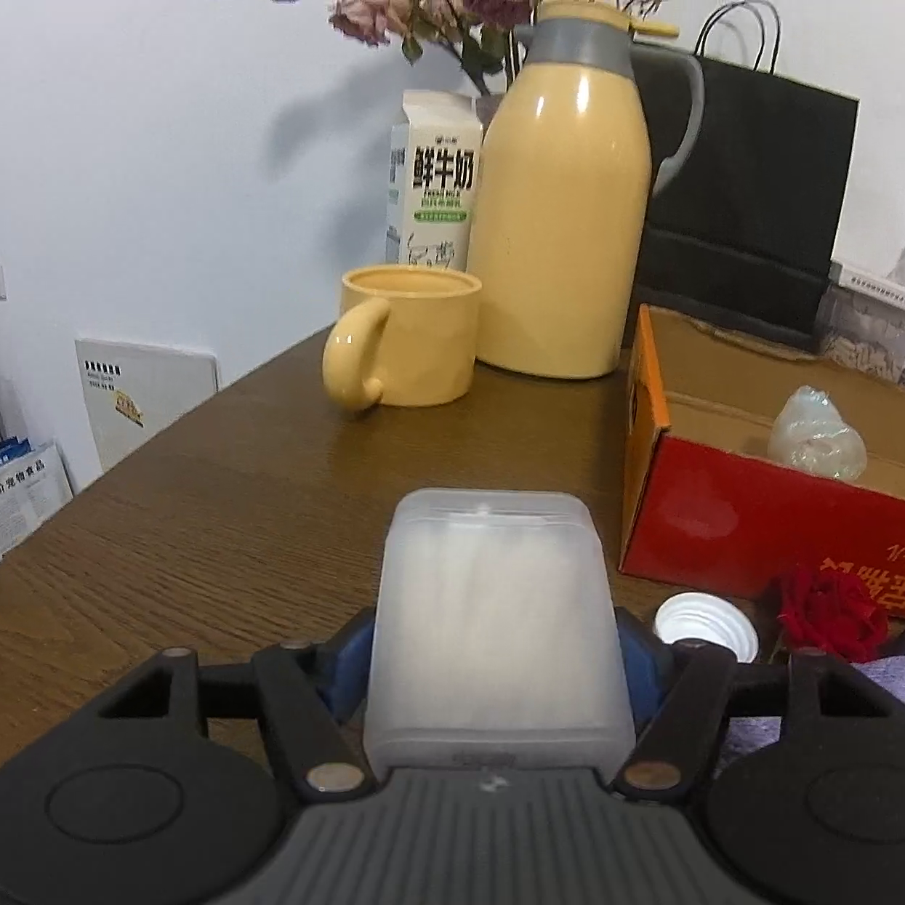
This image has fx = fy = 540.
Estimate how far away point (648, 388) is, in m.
0.236
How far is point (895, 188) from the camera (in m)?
0.452
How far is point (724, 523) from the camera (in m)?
0.206
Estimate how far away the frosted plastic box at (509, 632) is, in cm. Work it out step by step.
Physical size: about 5.3 cm
Endpoints: (373, 634), (618, 632)
Size in pixels = sqrt((618 - 373)^2 + (634 - 632)^2) = 245 px
Distance = focal length * physical size / size in pixels = 540 * 5.3 / 245 = 11.7 cm
